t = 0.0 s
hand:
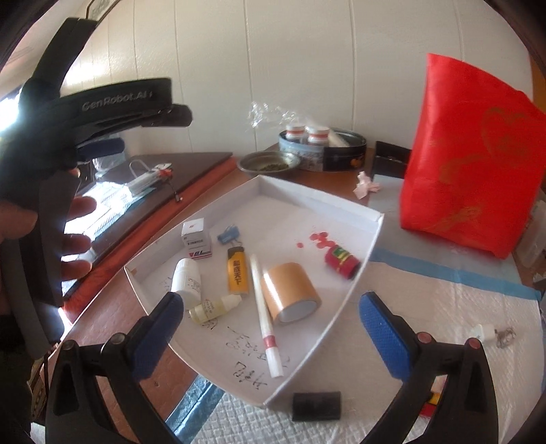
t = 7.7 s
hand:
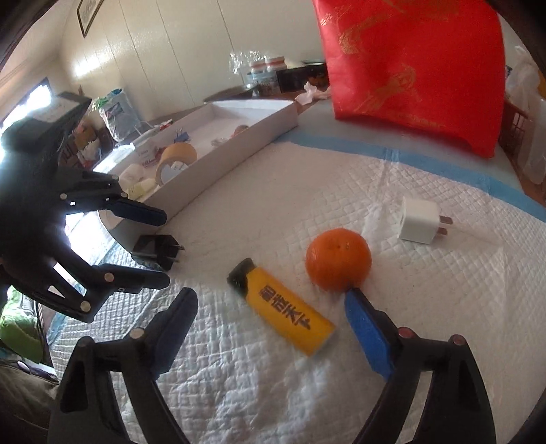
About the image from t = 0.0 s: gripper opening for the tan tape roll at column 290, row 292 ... 0.050 meters
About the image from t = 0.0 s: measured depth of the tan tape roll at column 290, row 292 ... 0.191 meters
